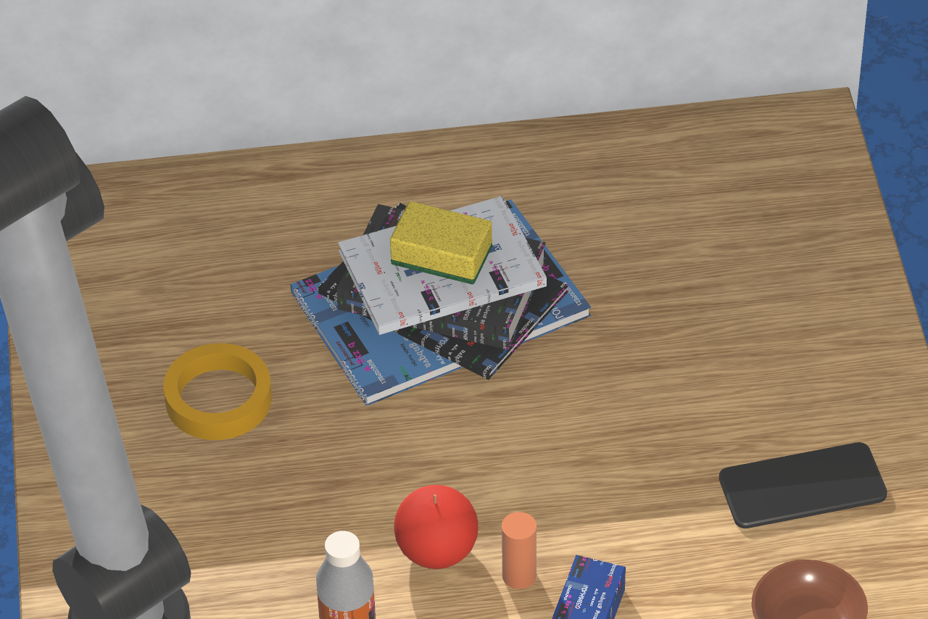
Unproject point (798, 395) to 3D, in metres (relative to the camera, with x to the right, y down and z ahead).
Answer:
(0.322, 0.083, 3.069)

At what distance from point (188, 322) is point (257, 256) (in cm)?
11.0

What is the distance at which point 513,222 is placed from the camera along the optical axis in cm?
314.0

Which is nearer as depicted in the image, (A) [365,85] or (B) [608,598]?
(B) [608,598]

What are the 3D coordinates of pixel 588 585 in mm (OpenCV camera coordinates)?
(112, 249, 2874)

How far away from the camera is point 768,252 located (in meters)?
3.197

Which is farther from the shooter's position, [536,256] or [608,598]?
[536,256]

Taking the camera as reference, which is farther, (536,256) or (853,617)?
(536,256)

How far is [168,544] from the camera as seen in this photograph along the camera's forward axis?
9.172 feet

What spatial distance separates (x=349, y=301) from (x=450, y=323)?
0.105 meters

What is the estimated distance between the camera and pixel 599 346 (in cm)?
311.6

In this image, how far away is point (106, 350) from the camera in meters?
3.123

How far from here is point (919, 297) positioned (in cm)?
437.4

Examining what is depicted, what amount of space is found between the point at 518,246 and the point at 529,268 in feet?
0.102

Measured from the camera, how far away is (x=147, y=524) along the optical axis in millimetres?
2801

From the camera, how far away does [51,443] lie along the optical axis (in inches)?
105.85

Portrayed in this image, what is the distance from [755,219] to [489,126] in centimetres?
30.3

